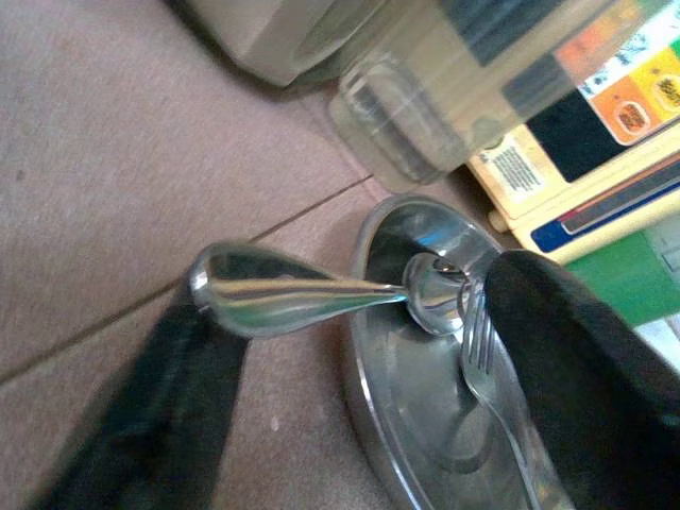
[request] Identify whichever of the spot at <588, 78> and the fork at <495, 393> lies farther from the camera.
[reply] The spot at <588, 78>.
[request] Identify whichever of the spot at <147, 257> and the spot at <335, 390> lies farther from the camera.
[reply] The spot at <335, 390>.
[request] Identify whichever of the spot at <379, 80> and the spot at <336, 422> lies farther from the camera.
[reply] The spot at <379, 80>.
